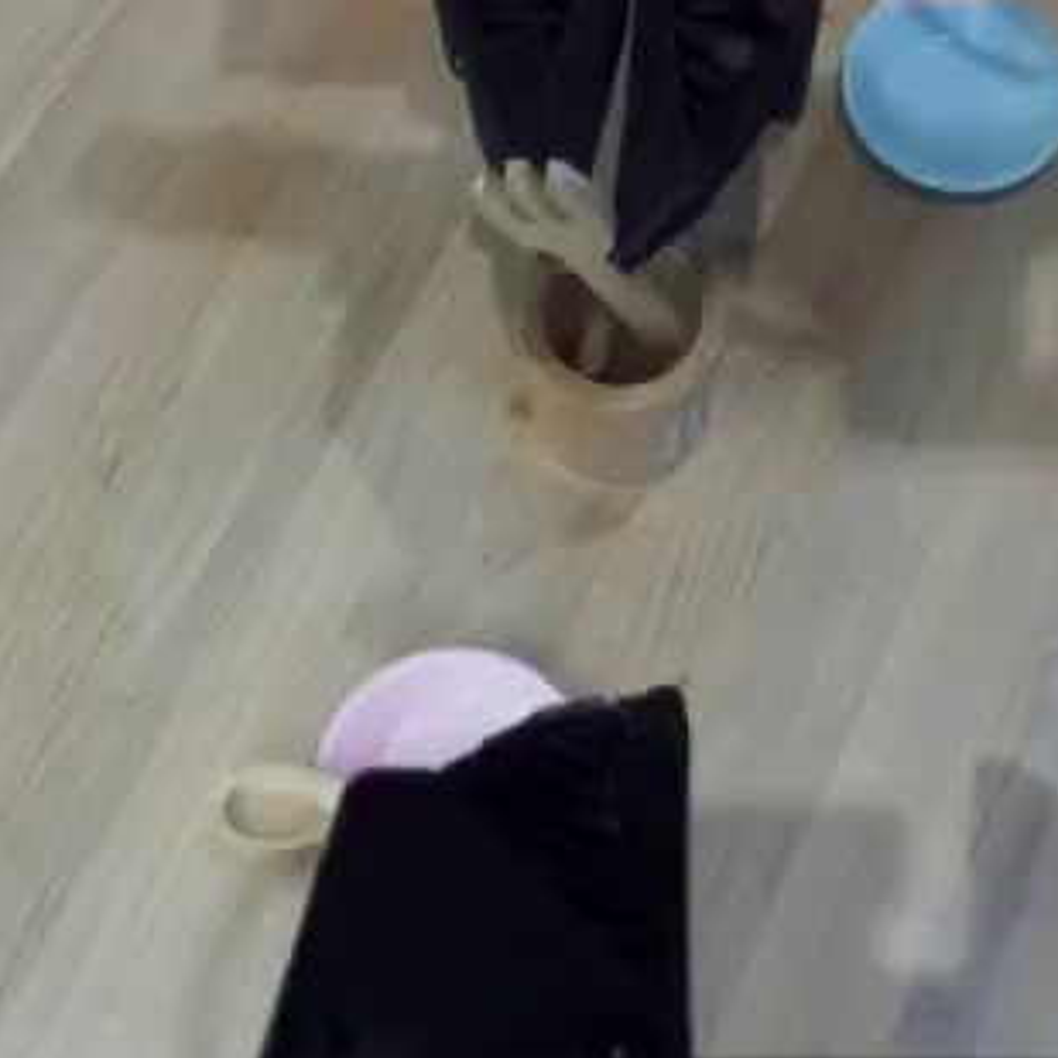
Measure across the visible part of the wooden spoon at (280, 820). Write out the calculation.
Real size ≈ 2.4 cm
Endpoints: (280, 765), (280, 850)
Size in the image = 850 − 765 = 85 px
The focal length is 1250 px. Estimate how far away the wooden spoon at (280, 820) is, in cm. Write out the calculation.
Distance from the camera = focal length × real size ÷ size in the image = 1250 × 2.4 ÷ 85 = 35.3 cm
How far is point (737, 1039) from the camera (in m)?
0.354
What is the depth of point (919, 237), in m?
0.414
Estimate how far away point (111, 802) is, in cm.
35.7
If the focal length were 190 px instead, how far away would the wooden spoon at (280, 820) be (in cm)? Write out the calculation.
Distance from the camera = focal length × real size ÷ size in the image = 190 × 2.4 ÷ 85 = 5.4 cm
